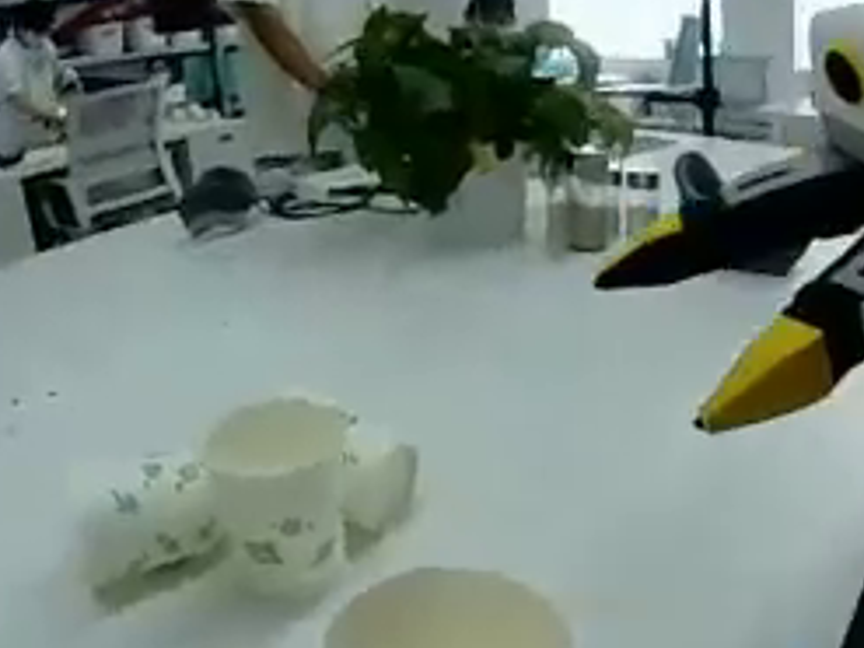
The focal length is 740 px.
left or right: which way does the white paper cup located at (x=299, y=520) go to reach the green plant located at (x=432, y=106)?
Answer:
Right.
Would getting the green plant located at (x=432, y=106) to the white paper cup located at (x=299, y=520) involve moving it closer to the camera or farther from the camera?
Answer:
Closer.
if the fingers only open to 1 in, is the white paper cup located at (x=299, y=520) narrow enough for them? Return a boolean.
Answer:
False
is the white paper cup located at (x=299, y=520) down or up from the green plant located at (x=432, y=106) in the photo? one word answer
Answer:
Down.
